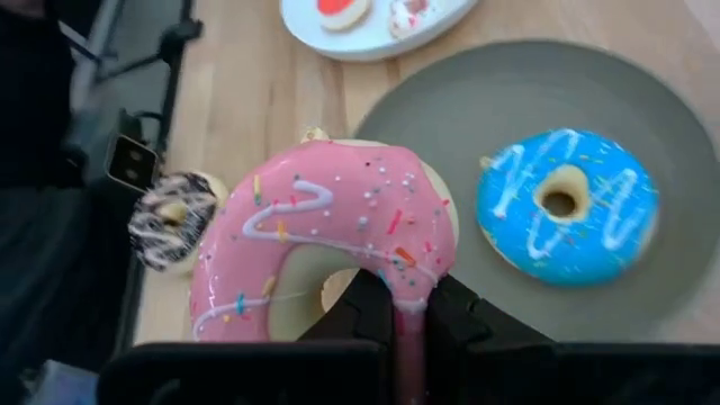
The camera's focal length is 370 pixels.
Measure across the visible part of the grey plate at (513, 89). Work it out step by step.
Real span ≈ 19.3 cm
Opposite edges: (431, 65), (689, 297)
Span in pixels = √((689 − 431)² + (297 − 65)²) = 347 px
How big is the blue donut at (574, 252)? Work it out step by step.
Real span ≈ 8.0 cm
Opposite edges: (532, 274), (600, 137)
Span in pixels = √((600 − 532)² + (274 − 137)²) = 153 px
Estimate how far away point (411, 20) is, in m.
0.280
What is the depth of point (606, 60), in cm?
21.2
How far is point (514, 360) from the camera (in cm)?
4.1
